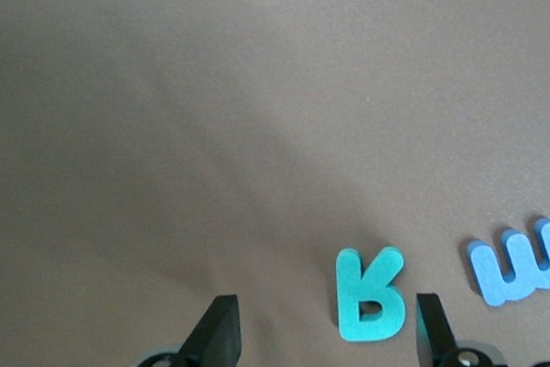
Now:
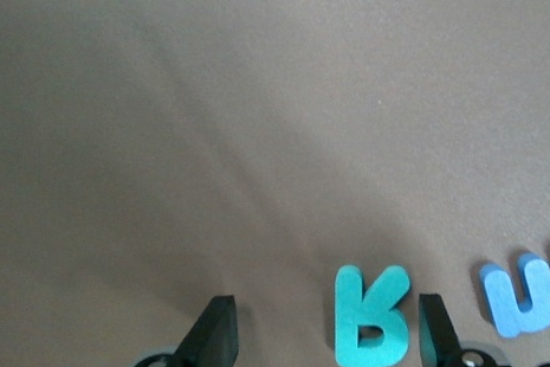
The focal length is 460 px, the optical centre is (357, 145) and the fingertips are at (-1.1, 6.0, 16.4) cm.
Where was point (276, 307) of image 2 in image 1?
[281, 287]
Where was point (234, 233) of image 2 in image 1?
[236, 222]
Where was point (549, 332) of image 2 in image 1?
[532, 299]
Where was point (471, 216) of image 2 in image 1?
[456, 198]
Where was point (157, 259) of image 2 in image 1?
[162, 248]
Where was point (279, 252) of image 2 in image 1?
[281, 238]
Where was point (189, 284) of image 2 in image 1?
[192, 269]
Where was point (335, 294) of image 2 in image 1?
[336, 275]
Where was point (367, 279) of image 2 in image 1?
[365, 260]
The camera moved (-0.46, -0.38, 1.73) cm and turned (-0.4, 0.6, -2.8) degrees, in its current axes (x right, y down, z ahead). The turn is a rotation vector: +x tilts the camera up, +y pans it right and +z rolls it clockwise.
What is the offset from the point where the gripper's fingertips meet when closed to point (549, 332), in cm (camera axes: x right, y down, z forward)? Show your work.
Same point in image 1: (532, 299)
Lens distortion: small
With the camera's turn undone = (532, 299) rotated by (0.4, -0.6, 2.8) degrees = (519, 303)
Shift in x = 519 − 549 = -30 px
Pixels from centre = 519 − 357 = 162 px
Depth = (focal length × move right − pixels from centre × move ahead) / shift = (460 × (-0.46) − 162 × 1.73) / (-30) = (-211.6 − 280.26) / (-30) = -491.86 / (-30) = 16.4 cm
Right of the camera = (x − centre x) × depth / focal length = (549 − 357) × 16.4 / 460 = 6.8 cm
Down from the camera = (y − centre y) × depth / focal length = (332 − 145) × 16.4 / 460 = 6.7 cm
Offset = (right, down, depth) − fingertips = (6.8, 6.7, 16.4) − (-1.1, 6.0, 16.4) = (7.9, 0.7, 0.0) cm
Is that point where the fingertips would close? no
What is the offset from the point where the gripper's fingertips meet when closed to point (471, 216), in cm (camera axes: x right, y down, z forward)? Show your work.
Same point in image 1: (456, 198)
Lens distortion: small
With the camera's turn undone = (456, 198) rotated by (0.4, -0.6, 2.8) degrees = (448, 199)
Shift in x = 448 − 471 = -23 px
Pixels from centre = 448 − 357 = 91 px
Depth = (focal length × move right − pixels from centre × move ahead) / shift = (460 × (-0.46) − 91 × 1.73) / (-23) = (-211.6 − 157.43) / (-23) = -369.03 / (-23) = 16.0 cm
Right of the camera = (x − centre x) × depth / focal length = (471 − 357) × 16.0 / 460 = 4.0 cm
Down from the camera = (y − centre y) × depth / focal length = (216 − 145) × 16.0 / 460 = 2.5 cm
Offset = (right, down, depth) − fingertips = (4.0, 2.5, 16.0) − (-1.1, 6.0, 16.4) = (5.1, -3.5, -0.4) cm
Is that point where the fingertips would close? no
